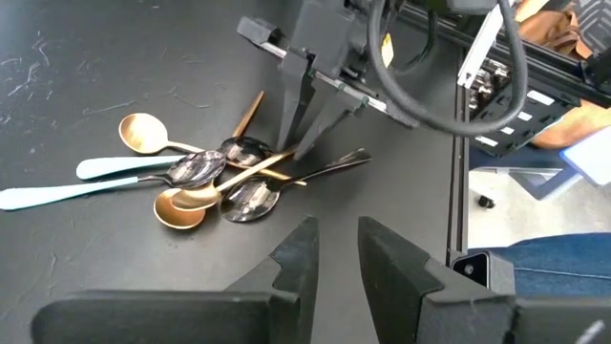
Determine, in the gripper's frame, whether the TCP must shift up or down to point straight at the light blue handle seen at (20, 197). Down
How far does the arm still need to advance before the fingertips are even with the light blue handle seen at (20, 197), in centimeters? 12.1 centimeters
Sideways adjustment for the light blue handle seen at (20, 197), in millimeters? Left: 235 millimeters
